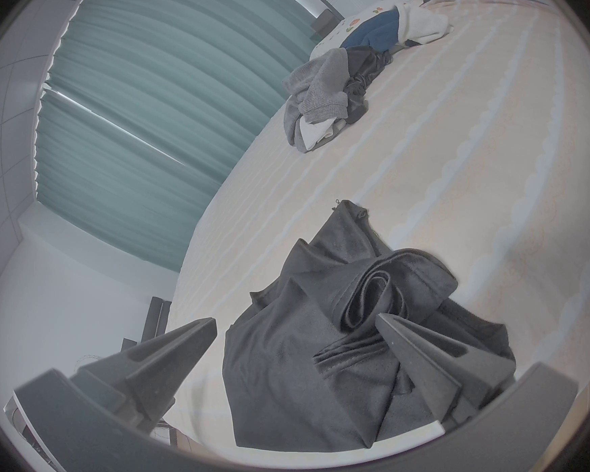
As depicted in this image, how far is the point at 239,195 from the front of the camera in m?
0.656

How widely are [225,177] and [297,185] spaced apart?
4.911 ft

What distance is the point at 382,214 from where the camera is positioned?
17.2 cm

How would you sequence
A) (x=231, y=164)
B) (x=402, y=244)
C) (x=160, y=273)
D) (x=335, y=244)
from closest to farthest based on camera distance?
(x=402, y=244)
(x=335, y=244)
(x=231, y=164)
(x=160, y=273)

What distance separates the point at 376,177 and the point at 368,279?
132 mm

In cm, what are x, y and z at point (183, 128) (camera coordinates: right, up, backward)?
(-94.6, 90.8, -117.6)

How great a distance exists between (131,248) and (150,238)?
1.392 ft

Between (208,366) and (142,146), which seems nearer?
(208,366)

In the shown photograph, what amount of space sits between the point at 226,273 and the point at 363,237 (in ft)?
1.185

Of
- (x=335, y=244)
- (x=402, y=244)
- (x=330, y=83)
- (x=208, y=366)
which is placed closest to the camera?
(x=402, y=244)

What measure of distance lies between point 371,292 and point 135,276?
277.0 cm

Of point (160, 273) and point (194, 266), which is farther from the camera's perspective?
point (160, 273)

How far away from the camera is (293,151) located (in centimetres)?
43.0

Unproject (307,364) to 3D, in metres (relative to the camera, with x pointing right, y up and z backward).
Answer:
(0.012, -0.119, -0.142)

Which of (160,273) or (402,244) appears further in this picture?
(160,273)

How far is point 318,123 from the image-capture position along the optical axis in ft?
0.951

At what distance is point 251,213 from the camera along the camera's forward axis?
458mm

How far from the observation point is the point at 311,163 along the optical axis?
1.081 ft

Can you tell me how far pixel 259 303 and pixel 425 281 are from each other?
19.1 centimetres

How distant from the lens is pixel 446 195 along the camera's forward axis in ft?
0.411

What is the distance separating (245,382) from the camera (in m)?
0.186

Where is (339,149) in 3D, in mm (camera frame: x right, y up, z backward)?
(77, 148, -278)

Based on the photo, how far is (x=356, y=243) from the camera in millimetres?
164
